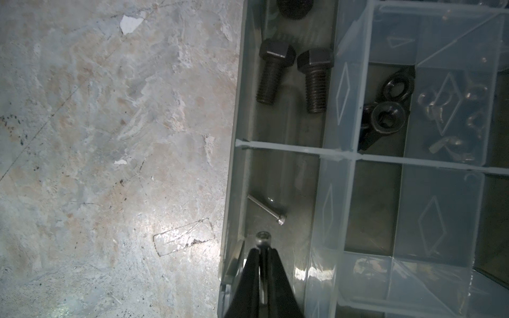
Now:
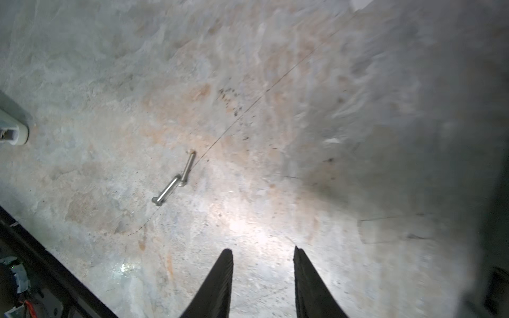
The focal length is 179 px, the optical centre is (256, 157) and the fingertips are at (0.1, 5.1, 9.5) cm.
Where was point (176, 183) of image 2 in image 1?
out of view
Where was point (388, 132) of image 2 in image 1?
[166, 150]
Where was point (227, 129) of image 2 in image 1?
[14, 160]
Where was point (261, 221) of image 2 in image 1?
[63, 254]
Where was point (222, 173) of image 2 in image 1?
[16, 209]
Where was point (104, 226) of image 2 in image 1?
out of view
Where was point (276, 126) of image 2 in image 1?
[65, 152]
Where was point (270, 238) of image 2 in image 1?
[75, 269]
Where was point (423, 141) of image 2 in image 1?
[194, 155]
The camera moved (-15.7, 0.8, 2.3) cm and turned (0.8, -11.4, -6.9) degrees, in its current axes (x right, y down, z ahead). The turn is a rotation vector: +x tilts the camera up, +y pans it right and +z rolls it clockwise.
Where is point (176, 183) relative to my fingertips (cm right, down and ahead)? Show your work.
Same point in image 1: out of view, so can't triangulate
Estimated depth ≈ 19.9 cm
Right of the camera ≈ -9.0 cm
Down from the camera ≈ 2.7 cm
From the fingertips = (right, down, depth) - fingertips = (-9.0, 2.7, 19.9) - (0.1, 5.1, 9.5) = (-9.1, -2.4, 10.4) cm
Would closing now pinch that exact spot? no
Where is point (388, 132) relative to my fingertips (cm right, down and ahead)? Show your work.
Same point in image 1: (166, 150)
Lens distortion: small
With the camera's turn undone = (166, 150) rotated by (-0.8, 11.4, 6.9) degrees = (208, 145)
Parallax in x = 208 - 388 = -180 px
Pixels from centre = 208 - 256 = -48 px
Depth = (focal length · move right - pixels from centre · move ahead) / parallax = (179 · (-15.7) - (-48) · 2.3) / (-180) = (-2810.3 - (-110.4)) / (-180) = -2699.9 / (-180) = 15.0 cm
Right of the camera ≈ 11.0 cm
Down from the camera ≈ -1.9 cm
From the fingertips = (right, down, depth) - fingertips = (11.0, -1.9, 15.0) - (0.1, 5.1, 9.5) = (10.9, -7.0, 5.5) cm
Would closing now pinch that exact spot? no
